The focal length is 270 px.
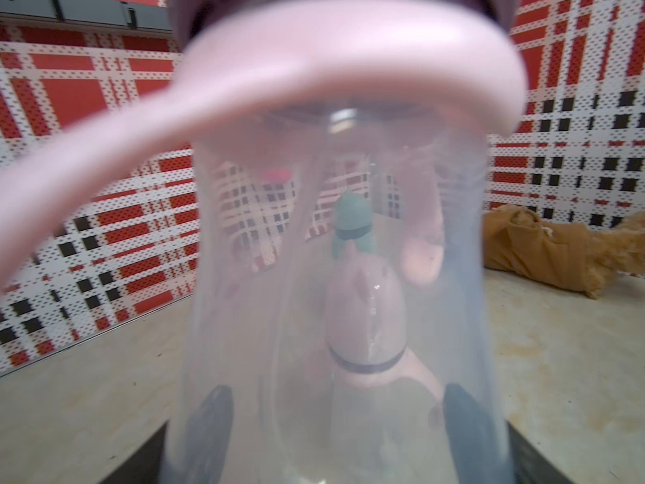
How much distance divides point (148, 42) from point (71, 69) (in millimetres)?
119

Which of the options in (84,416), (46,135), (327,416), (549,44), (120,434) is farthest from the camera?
(549,44)

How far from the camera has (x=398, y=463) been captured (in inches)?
3.26

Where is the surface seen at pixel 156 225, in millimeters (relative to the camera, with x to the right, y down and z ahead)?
(-330, -31, 560)

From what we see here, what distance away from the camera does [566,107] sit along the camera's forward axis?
1.635 ft

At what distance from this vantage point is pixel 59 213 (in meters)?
0.064

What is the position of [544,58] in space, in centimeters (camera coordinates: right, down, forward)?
(43.2, -33.5, 50.4)

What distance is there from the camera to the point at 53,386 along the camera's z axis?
1.293 ft

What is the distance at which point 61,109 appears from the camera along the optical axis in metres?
0.431

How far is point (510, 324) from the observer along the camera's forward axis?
14.89 inches

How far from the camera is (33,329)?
1.590 feet

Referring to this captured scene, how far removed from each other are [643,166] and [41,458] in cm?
92.9

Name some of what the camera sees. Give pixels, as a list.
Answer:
- clear bottle [337,314]
- pink two-handled ring [320,84]

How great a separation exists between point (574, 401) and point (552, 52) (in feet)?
1.860

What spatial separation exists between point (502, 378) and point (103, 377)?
521mm

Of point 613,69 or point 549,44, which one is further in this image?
point 549,44

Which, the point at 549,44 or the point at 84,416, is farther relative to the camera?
the point at 549,44

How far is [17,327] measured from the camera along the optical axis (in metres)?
0.472
